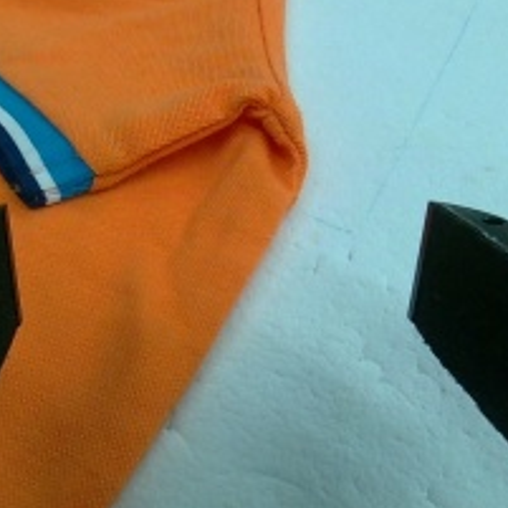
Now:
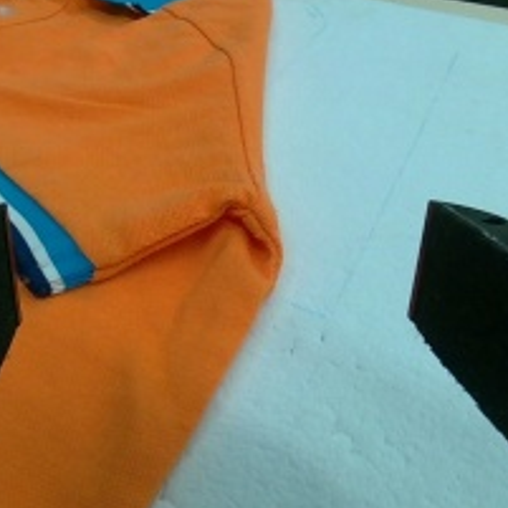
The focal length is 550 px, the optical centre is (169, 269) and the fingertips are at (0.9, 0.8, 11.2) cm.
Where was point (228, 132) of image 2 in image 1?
[247, 26]
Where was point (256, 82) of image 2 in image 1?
out of view
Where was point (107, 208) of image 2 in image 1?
[109, 109]
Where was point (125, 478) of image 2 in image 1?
[128, 407]
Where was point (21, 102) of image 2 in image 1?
out of view
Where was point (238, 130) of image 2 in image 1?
[258, 23]
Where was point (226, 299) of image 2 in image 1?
[242, 211]
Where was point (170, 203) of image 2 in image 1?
[181, 103]
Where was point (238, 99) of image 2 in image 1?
out of view
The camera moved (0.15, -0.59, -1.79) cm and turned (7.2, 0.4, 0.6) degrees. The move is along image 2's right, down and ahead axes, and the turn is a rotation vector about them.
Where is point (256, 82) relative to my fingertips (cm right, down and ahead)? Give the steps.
In image 1: out of view, so can't triangulate
Estimated depth ≈ 24.6 cm
Right of the camera = (x - centre x) · depth / focal length = (256 - 169) · 24.6 / 550 = 3.9 cm
Down from the camera = (y - centre y) · depth / focal length = (82 - 269) · 24.6 / 550 = -8.4 cm
From the fingertips = (right, down, depth) - fingertips = (3.9, -8.4, 24.6) - (0.9, 0.8, 11.2) = (3.0, -9.2, 13.4) cm
Between the fingers? no
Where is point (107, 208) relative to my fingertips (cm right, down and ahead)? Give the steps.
In image 1: (109, 109)
Lens distortion: small
Corrected for the turn = (109, 109) rotated by (-7.2, -0.4, -0.6) degrees = (106, 182)
Shift in y = 182 - 208 = -26 px
Pixels from centre = 182 - 269 = -87 px
Depth = (focal length · move down - pixels from centre · move ahead) / shift = (550 · (-0.59) - (-87) · (-1.79)) / (-26) = (-324.5 - 155.73) / (-26) = -480.23 / (-26) = 18.5 cm
Right of the camera = (x - centre x) · depth / focal length = (107 - 169) · 18.5 / 550 = -2.1 cm
Down from the camera = (y - centre y) · depth / focal length = (208 - 269) · 18.5 / 550 = -2.1 cm
From the fingertips = (right, down, depth) - fingertips = (-2.1, -2.1, 18.5) - (0.9, 0.8, 11.2) = (-3.0, -2.9, 7.3) cm
Between the fingers? no
